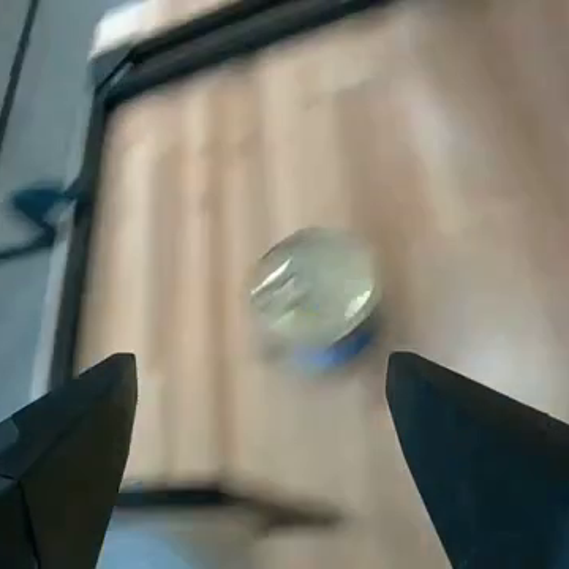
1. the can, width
I'd say 0.083 metres.
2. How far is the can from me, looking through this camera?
Approximately 0.330 metres.
